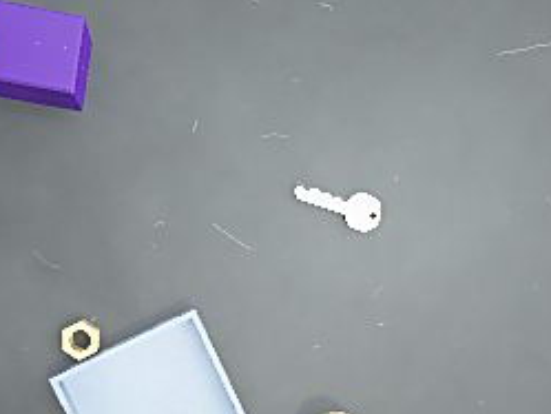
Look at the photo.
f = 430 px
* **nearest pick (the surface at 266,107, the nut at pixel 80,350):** The nut at pixel 80,350
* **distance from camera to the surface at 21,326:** 0.217 m
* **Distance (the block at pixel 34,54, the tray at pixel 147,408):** 0.203 m
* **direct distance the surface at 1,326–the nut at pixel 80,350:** 0.050 m
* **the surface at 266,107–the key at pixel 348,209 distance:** 0.079 m
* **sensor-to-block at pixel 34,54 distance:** 0.212 m
